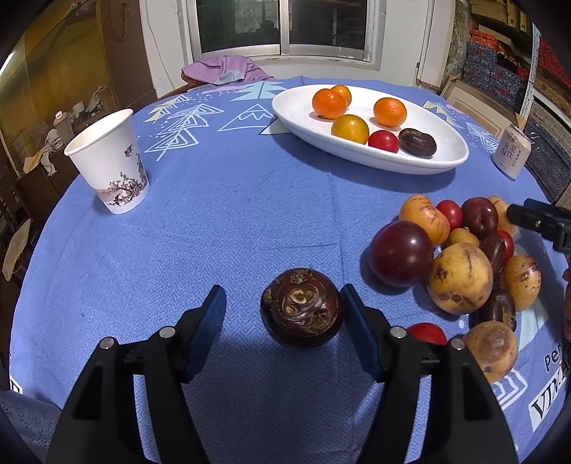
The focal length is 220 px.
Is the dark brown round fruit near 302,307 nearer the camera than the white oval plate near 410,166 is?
Yep
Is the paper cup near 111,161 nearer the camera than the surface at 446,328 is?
Nope
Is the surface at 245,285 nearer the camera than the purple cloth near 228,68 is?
Yep
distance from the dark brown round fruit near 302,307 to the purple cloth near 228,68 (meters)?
1.052 meters
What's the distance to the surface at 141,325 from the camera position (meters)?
0.108 meters
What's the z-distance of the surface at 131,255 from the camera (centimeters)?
14.0 centimeters
